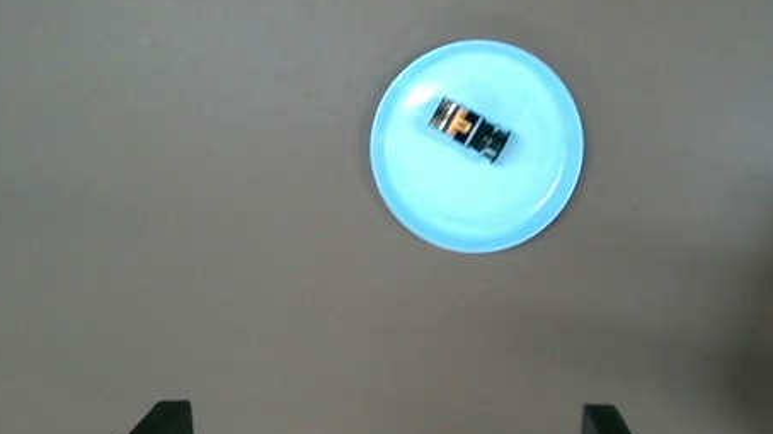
Is the plate at [475, 211] narrow enough for a 87 millimeters grip? Yes or no?
Answer: No.
Which direction in the image, down or up, should the plate at [475, 211] be moved toward the switch at [472, 128]?
Answer: up
